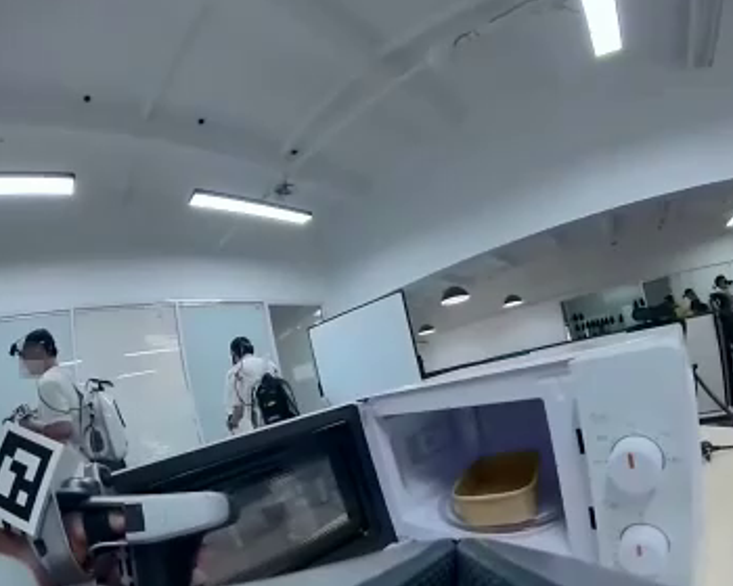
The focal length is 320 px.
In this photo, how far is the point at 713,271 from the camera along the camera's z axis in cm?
232.7

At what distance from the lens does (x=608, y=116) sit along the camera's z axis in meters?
2.29

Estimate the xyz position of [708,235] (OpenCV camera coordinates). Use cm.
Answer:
(378.7, -98.5, 238.8)

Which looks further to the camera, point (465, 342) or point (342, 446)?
point (465, 342)

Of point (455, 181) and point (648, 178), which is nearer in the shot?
point (648, 178)

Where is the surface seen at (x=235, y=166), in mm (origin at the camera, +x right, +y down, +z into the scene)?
(-1299, -1252, 3217)

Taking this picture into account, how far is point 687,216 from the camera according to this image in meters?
2.55

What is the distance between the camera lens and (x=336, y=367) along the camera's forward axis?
2897 mm

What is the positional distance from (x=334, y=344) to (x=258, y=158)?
1.96 metres

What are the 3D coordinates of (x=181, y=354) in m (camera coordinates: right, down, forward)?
(-2.001, 0.560, 3.336)

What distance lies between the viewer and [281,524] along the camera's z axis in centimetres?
35.0

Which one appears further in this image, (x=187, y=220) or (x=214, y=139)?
(x=187, y=220)

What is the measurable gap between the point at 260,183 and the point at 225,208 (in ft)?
2.62

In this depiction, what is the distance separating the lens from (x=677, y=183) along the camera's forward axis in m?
1.89

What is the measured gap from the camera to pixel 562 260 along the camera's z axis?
3494 mm

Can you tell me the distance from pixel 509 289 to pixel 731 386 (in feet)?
9.29

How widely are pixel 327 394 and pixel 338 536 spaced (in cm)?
266.6

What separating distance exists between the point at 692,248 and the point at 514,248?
227.1 centimetres

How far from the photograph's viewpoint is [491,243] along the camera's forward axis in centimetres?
300.5

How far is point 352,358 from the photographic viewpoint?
2.77 m

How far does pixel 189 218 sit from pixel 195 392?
1.85m

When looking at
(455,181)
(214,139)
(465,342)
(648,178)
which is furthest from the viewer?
(465,342)

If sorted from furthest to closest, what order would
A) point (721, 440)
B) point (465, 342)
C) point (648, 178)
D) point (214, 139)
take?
1. point (465, 342)
2. point (214, 139)
3. point (648, 178)
4. point (721, 440)
